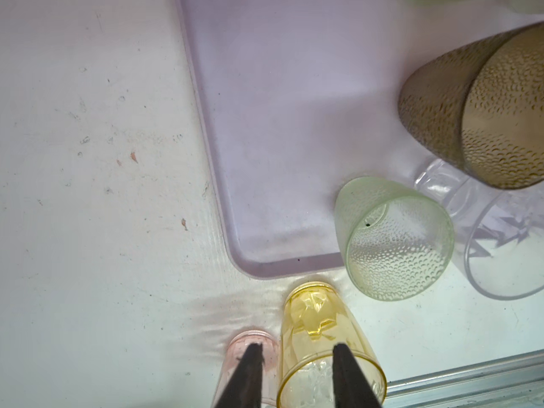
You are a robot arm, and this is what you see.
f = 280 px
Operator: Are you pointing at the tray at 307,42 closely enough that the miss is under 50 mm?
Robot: no
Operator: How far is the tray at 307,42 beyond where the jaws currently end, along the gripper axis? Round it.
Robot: 17 cm
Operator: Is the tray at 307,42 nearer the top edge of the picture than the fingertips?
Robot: yes
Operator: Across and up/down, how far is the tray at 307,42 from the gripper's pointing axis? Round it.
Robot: right 1 cm; up 9 cm
